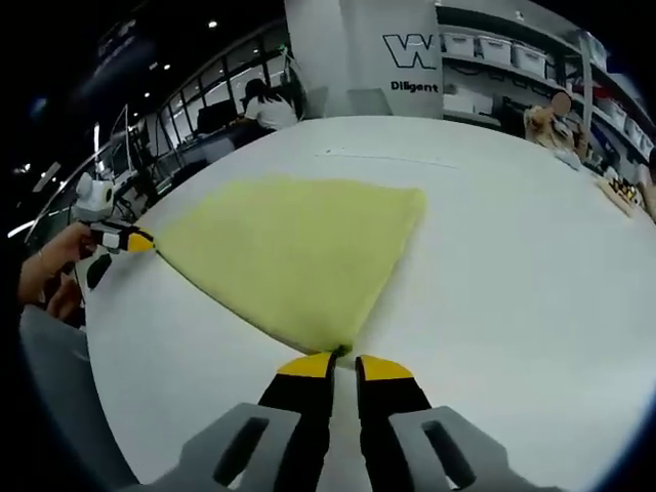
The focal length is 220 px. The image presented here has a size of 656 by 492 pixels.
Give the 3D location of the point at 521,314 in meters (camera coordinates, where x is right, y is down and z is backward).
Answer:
(0.139, 0.044, -0.119)

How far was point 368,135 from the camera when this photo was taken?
0.517m

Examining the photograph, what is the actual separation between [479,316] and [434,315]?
0.036m

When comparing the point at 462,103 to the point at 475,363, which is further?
the point at 462,103

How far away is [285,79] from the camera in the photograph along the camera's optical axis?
5.929ft

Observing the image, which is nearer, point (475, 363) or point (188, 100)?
point (475, 363)

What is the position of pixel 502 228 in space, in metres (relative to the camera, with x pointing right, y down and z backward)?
(0.181, -0.032, -0.190)

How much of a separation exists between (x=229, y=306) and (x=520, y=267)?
0.265 meters

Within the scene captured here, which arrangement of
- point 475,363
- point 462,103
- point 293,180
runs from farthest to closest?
point 462,103 → point 293,180 → point 475,363

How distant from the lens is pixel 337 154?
412 millimetres

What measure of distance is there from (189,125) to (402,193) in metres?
5.928

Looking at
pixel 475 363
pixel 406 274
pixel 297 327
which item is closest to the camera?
pixel 475 363

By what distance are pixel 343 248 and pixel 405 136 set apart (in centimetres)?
45.7

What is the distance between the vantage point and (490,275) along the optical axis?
151 mm

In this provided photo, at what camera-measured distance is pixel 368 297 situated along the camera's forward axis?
0.484 ft

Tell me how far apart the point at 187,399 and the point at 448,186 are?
14.73 inches

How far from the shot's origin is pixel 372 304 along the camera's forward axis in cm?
14.6

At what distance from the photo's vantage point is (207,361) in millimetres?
129

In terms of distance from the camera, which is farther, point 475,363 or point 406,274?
point 406,274

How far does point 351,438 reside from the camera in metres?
0.087

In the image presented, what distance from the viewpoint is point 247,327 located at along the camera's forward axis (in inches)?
5.87

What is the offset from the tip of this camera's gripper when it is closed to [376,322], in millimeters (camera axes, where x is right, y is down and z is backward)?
(14, -11, -14)

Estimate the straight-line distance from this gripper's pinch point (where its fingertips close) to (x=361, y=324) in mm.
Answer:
14

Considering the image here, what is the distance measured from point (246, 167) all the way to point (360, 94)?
1.653m

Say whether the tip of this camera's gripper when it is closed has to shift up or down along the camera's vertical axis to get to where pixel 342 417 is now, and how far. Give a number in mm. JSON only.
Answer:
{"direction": "down", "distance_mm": 35}

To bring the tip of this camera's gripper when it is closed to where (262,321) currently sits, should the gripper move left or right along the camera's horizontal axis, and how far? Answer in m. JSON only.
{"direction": "left", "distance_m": 0.069}

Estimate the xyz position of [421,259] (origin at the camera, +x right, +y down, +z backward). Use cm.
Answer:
(7.0, 0.3, -17.6)
